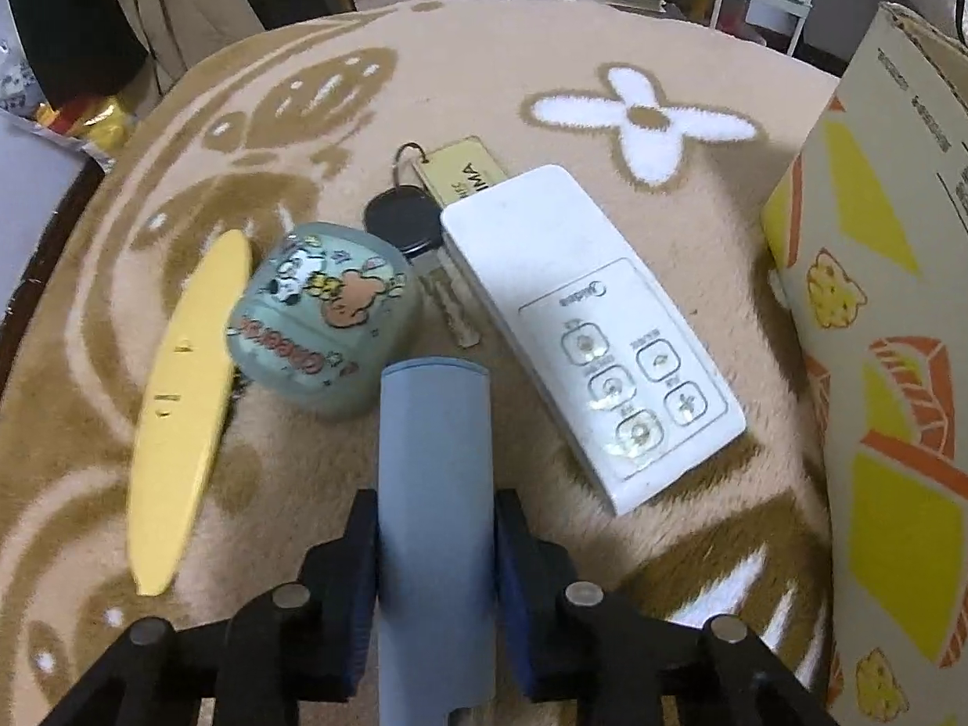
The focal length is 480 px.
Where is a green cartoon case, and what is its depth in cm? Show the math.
Position in the image: (326, 319)
Opposite edges: (283, 396), (365, 232)
Apparent size = sqrt((365 - 283)^2 + (396 - 232)^2) = 183 px
Real size: about 5.7 cm
Distance = focal length * real size / apparent size = 480 * 5.7 / 183 = 15.0 cm
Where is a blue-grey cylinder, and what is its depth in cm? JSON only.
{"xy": [434, 463], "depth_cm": 10.7}
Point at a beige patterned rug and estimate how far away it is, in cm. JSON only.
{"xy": [521, 73], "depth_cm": 20.7}
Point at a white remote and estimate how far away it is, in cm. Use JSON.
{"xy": [588, 332], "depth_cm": 13.3}
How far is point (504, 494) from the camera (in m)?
0.12
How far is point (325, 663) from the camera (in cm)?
6.4
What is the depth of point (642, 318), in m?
0.13
